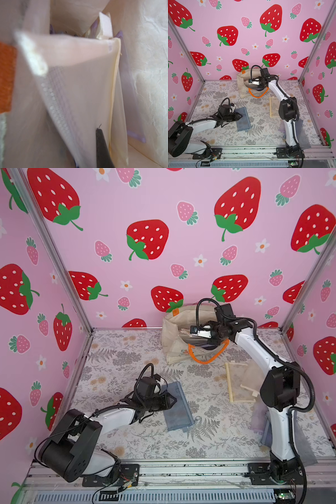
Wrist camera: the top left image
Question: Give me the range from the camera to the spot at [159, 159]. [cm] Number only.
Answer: 14.9

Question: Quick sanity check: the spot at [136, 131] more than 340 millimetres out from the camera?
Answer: No

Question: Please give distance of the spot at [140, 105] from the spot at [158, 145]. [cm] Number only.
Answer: 6.7

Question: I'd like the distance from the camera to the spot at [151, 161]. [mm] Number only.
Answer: 163

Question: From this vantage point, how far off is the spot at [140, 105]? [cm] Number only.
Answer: 18.3

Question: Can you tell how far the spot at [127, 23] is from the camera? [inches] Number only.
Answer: 5.4

